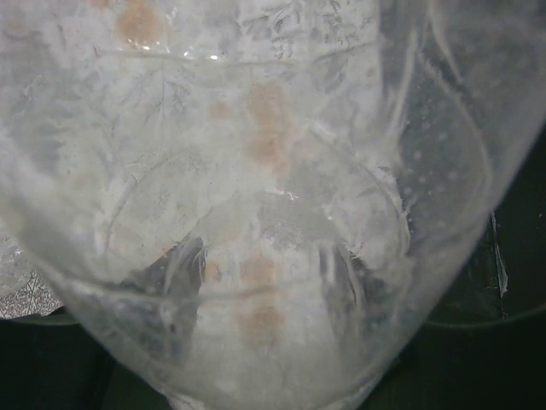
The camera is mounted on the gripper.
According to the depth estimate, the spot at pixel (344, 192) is 10.9in from the camera.
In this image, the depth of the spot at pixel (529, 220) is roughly 10.3in.
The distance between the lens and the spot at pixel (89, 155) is 11.1in.
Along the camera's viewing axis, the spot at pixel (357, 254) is 10.6in out.
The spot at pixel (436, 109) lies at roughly 11.6in from the camera.
